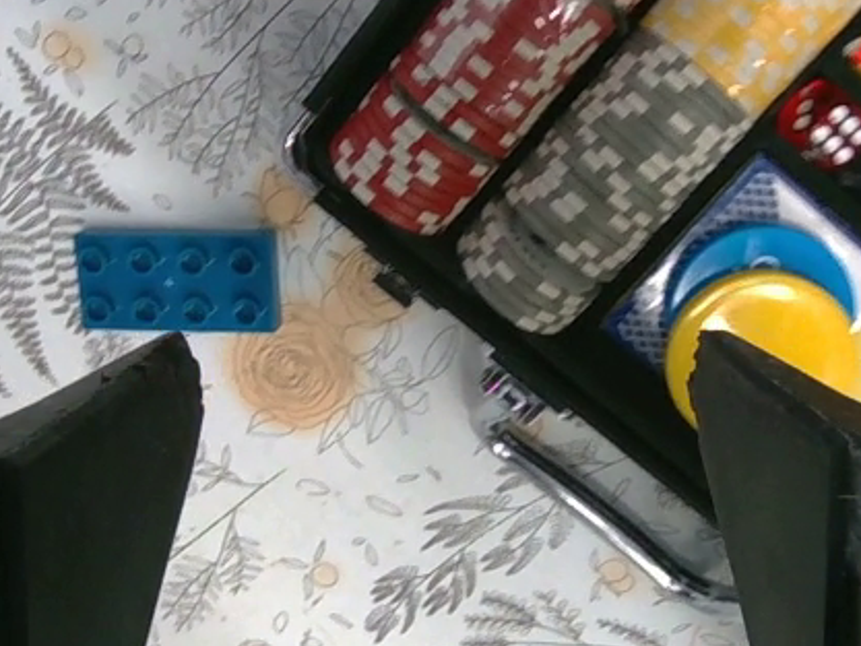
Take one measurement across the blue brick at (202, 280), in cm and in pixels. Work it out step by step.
Actual size: about 6.5 cm
Edge pixels: (77, 280), (277, 280)
Size in pixels = 277 - 77 = 200 px
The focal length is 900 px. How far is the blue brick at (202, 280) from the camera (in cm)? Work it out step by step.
Depth = focal length * actual size / size in pixels = 900 * 6.5 / 200 = 29.2 cm
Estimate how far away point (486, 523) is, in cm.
30.1
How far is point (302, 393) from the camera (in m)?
0.295
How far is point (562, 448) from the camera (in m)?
0.292
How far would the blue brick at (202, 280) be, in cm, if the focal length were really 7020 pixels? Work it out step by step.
Depth = focal length * actual size / size in pixels = 7020 * 6.5 / 200 = 228.2 cm
